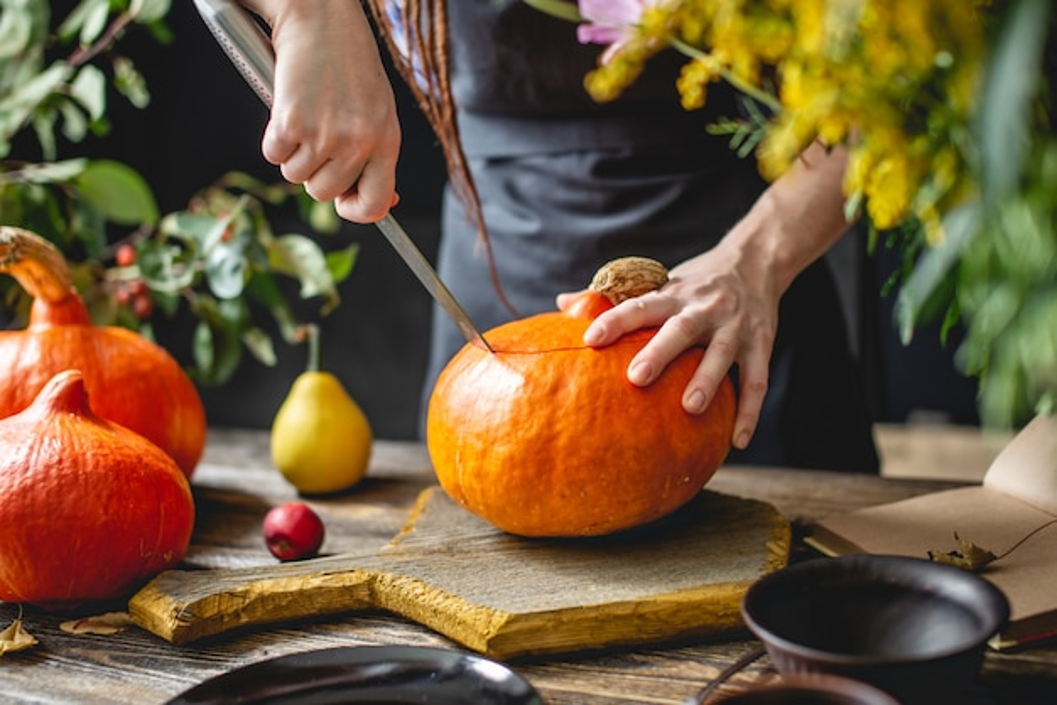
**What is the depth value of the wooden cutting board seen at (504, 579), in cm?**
About 110.1 cm.

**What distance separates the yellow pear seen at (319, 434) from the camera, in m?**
About 1.355 m.

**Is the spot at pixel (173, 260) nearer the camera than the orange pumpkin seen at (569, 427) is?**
Nope.

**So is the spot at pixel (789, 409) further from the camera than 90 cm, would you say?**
Yep.

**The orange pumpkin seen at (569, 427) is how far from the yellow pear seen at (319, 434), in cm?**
About 30.6 cm.

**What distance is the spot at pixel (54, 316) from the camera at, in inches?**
About 50.4 in.

